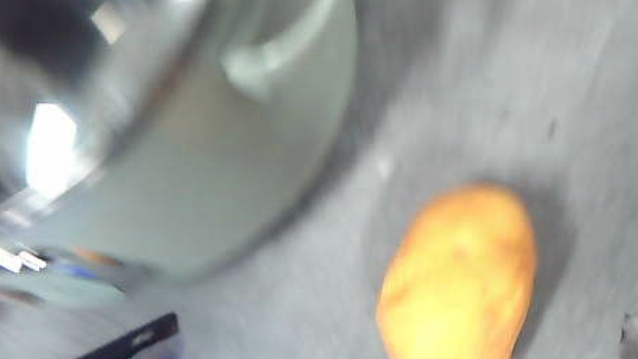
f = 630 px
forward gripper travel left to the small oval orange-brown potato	4 inches
